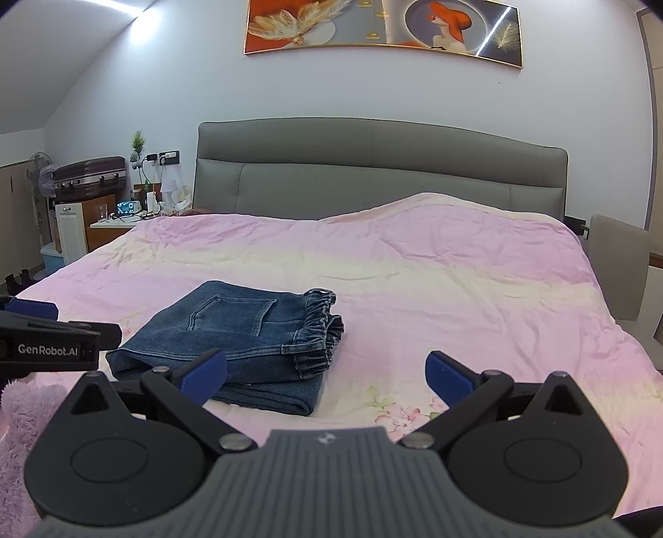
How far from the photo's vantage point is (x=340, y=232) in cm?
104.6

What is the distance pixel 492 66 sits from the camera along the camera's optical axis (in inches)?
41.57

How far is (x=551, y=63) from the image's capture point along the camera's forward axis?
37.25 inches

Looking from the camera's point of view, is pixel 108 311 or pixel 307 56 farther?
pixel 307 56

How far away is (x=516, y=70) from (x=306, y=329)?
1554mm

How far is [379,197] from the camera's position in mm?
1249

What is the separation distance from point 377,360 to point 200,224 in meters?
0.861

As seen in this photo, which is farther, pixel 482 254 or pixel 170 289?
pixel 482 254

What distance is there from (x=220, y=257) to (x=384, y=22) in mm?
1325

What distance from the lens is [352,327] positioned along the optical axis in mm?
567

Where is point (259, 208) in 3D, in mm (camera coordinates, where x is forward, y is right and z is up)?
(1384, -320, 337)

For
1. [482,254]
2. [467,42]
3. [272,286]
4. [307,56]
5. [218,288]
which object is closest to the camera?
[218,288]

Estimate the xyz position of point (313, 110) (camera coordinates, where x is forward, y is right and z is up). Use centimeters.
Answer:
(136.1, -7.7, 84.5)

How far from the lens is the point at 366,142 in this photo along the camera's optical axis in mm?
1255

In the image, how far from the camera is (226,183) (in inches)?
56.89

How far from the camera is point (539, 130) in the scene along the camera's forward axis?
1.108 meters

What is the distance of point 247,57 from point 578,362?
6.194 ft

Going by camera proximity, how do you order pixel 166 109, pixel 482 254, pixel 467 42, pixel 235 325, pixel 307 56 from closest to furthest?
pixel 235 325, pixel 482 254, pixel 467 42, pixel 307 56, pixel 166 109

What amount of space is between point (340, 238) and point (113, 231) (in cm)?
135.9

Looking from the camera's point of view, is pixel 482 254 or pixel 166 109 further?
pixel 166 109

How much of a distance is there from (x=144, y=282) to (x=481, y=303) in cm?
83.7

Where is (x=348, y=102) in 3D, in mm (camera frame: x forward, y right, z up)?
(1305, 94, 856)

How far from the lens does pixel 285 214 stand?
52.95 inches
